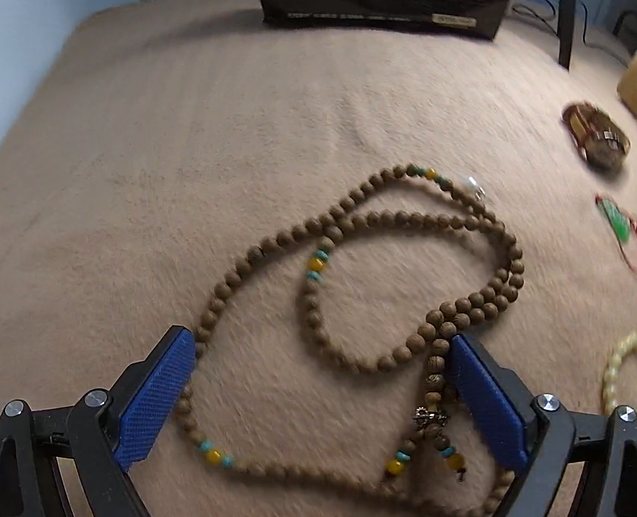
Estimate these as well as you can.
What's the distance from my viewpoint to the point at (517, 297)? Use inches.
The point at (517, 297) sits about 4.7in away.
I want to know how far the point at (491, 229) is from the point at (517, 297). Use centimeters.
Around 3.3cm.
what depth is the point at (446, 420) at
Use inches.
I'd estimate 3.9in.
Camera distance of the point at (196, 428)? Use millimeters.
Approximately 99mm.
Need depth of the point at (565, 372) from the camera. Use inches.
Approximately 4.0in.
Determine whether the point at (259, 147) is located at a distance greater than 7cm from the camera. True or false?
true
